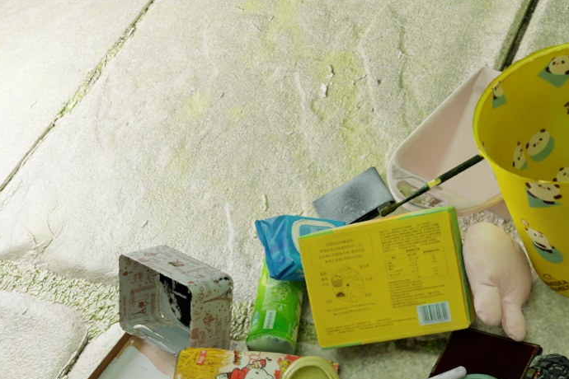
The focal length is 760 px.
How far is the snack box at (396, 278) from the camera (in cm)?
100.2
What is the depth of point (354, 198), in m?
1.20
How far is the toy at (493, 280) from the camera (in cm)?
96.7
